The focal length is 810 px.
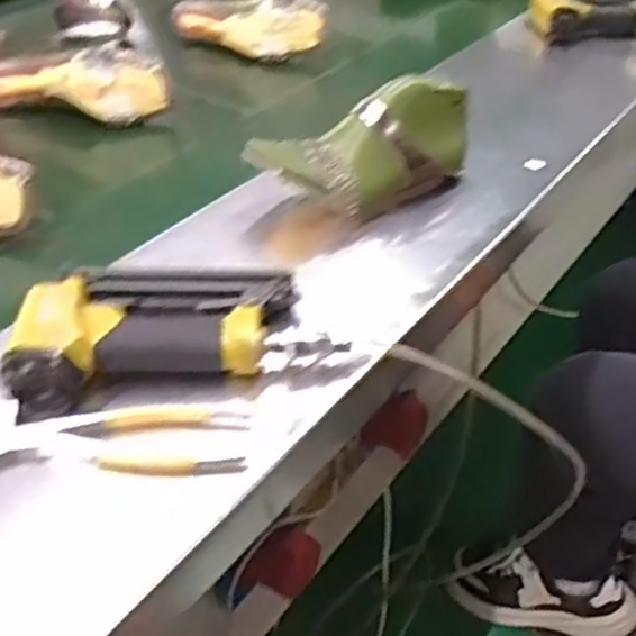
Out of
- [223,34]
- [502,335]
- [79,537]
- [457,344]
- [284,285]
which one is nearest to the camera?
[79,537]

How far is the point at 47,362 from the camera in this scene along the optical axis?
538mm

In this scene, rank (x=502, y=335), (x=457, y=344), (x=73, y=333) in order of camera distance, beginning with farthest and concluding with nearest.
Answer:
(x=502, y=335) → (x=457, y=344) → (x=73, y=333)

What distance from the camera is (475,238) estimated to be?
74.0 cm

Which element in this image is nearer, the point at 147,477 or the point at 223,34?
the point at 147,477

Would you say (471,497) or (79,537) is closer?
(79,537)

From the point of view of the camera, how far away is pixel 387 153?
0.730m

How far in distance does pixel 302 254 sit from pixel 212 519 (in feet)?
1.095

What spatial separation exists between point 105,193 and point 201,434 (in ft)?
1.712

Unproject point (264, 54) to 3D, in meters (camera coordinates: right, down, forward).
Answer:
(-0.071, -0.358, 1.141)

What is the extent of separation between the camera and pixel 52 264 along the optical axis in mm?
792

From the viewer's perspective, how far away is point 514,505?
117.3 centimetres

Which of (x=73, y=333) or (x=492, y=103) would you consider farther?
(x=492, y=103)

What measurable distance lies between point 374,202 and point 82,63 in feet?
1.351

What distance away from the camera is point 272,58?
3.804 ft

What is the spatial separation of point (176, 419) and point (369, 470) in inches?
19.42

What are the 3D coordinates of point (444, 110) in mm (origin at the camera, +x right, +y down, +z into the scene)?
(124, -202, 802)

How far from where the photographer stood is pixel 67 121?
3.211ft

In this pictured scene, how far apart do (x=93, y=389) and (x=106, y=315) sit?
0.183 feet

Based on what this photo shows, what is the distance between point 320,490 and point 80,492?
49.4cm

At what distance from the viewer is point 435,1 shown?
1.503m

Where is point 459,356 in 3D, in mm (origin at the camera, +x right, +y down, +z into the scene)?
(163, 45, 922)

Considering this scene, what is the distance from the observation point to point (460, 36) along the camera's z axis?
5.958 feet
